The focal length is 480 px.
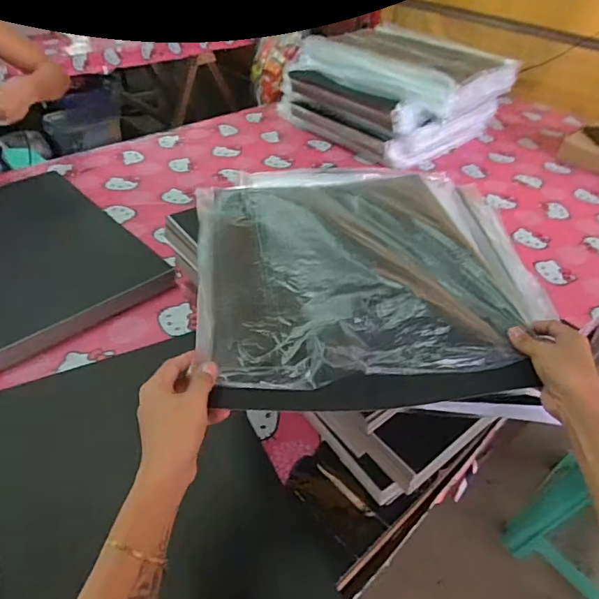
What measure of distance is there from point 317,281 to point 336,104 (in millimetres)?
933

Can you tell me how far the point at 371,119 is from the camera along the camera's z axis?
4.377 ft

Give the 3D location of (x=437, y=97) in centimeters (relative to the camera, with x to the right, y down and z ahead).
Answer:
(36.6, -53.7, 127.5)

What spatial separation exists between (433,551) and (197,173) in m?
1.315

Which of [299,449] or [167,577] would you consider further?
[299,449]

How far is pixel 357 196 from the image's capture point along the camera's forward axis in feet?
2.760

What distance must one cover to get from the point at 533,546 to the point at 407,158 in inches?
47.97

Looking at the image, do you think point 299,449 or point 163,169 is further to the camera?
point 163,169

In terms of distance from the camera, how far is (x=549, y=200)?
1.301 metres

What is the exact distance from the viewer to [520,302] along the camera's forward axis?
28.04 inches

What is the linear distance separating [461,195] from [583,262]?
380mm

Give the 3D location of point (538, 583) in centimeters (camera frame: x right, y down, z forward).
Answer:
(71.0, 84.5, 142.6)

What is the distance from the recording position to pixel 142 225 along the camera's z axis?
1.102 meters

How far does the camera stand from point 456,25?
2.193 meters

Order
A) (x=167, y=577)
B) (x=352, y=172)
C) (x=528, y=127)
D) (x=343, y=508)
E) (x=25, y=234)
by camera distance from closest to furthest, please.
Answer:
1. (x=167, y=577)
2. (x=343, y=508)
3. (x=352, y=172)
4. (x=25, y=234)
5. (x=528, y=127)

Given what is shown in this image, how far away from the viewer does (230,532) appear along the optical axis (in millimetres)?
584

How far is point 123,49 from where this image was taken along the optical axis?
7.621ft

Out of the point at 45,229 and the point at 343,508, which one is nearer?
the point at 343,508

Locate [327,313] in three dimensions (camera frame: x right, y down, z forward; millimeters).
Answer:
(35, 18, 592)

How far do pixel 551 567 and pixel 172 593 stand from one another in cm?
132.1

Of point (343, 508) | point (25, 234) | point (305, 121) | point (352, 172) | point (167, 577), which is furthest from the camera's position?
point (305, 121)

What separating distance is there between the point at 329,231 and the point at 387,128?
0.718 metres

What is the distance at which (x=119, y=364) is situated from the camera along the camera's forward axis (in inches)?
32.01
